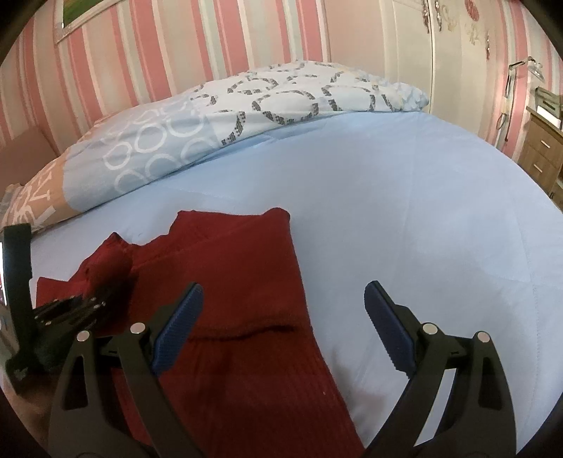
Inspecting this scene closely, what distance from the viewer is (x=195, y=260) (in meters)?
0.26

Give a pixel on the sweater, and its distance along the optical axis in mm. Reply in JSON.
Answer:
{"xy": [246, 282], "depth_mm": 225}

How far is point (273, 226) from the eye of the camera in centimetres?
26.3

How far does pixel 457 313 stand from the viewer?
0.17m

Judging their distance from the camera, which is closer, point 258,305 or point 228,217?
point 258,305

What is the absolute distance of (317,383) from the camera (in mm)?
146

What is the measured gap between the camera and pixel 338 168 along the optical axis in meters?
0.39

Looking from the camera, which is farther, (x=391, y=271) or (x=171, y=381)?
(x=391, y=271)

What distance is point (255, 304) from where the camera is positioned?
0.20 metres

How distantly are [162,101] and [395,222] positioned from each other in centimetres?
85.2

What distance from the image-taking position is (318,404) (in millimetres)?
131

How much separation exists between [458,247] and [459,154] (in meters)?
0.34

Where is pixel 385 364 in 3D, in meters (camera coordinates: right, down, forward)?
(0.094, 0.127, 0.152)

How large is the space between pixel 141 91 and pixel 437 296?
1.65m

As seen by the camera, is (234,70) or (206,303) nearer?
(206,303)

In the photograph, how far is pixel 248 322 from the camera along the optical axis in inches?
7.54

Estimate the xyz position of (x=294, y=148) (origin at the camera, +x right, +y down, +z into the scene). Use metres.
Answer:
(0.029, -0.170, 0.460)

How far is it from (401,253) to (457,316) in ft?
0.35
